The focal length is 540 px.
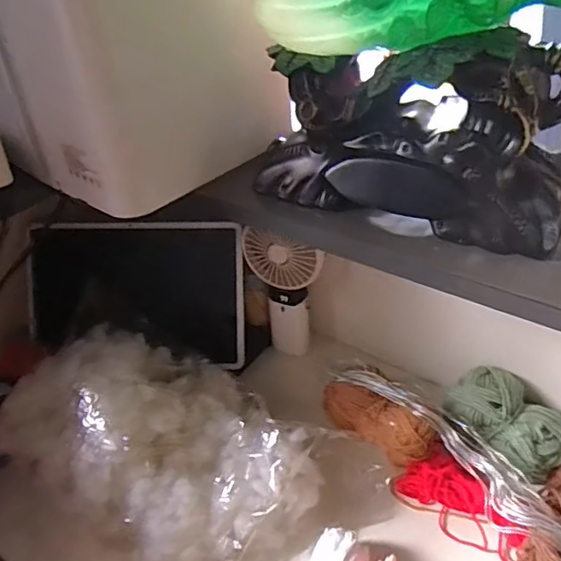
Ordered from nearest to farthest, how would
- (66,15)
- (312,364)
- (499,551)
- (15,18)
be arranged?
(66,15), (15,18), (499,551), (312,364)

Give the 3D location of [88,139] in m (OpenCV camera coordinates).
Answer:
(-0.138, -0.101, 0.391)

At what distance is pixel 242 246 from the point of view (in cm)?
57.8

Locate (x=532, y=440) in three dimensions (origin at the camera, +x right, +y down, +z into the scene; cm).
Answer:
(21.7, 13.8, 46.0)

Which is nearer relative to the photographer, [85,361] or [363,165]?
[363,165]

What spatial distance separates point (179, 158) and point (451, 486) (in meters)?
0.359

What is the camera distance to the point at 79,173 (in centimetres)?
41.5

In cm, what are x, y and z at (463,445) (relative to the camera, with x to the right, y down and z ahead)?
(15.6, 14.1, 45.5)

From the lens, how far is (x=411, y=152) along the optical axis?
0.356 m

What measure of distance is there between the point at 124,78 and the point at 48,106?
83 mm

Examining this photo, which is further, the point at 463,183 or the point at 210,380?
the point at 210,380

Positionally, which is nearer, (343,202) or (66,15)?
(66,15)

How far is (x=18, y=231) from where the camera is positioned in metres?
0.487

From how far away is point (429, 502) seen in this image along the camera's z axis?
470mm

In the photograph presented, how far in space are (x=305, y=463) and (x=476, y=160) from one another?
276 millimetres

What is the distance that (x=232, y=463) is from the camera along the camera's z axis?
447 mm

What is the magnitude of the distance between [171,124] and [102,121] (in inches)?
1.96

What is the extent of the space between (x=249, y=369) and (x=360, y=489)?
0.206 meters

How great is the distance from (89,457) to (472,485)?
0.321 m

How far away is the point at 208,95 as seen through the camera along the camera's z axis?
41.3 centimetres

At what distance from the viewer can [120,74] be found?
0.362 m

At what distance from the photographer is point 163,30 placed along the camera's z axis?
0.366m

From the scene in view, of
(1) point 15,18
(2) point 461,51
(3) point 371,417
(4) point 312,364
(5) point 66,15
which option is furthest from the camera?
(4) point 312,364
